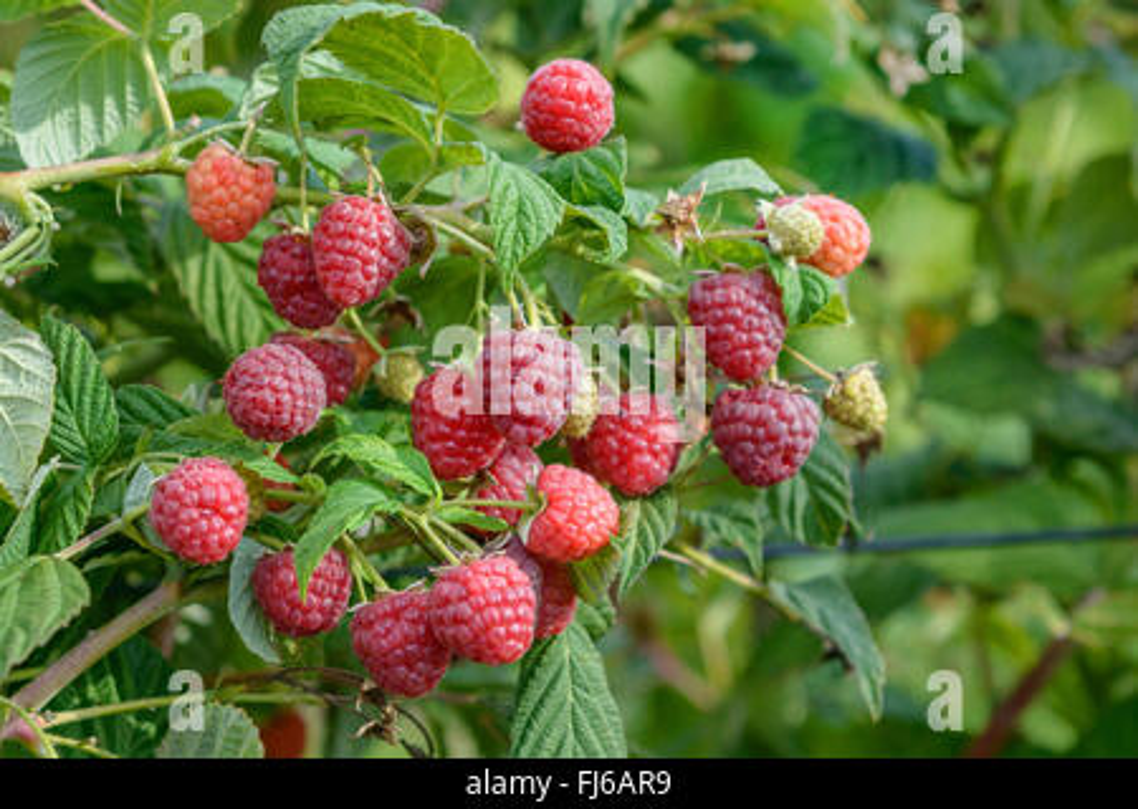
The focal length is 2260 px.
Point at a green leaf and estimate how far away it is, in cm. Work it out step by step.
Pixel: (79, 398)
Opposite edges: (61, 322), (94, 463)
Apparent size = √((94 - 61)² + (463 - 322)²) = 145 px
Actual size ≈ 3.0 cm
Distance from the camera = focal length × actual size / apparent size = 2260 × 3.0 / 145 = 46.8 cm
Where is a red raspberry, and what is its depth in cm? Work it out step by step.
Pixel: (529, 383)
Opposite edges: (527, 329), (532, 446)
Apparent size = √((532 - 527)² + (446 - 329)²) = 117 px
Actual size ≈ 2.2 cm
Distance from the camera = focal length × actual size / apparent size = 2260 × 2.2 / 117 = 42.5 cm
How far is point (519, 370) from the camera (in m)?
0.43
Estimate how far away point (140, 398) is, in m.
0.48
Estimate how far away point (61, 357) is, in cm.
46.4
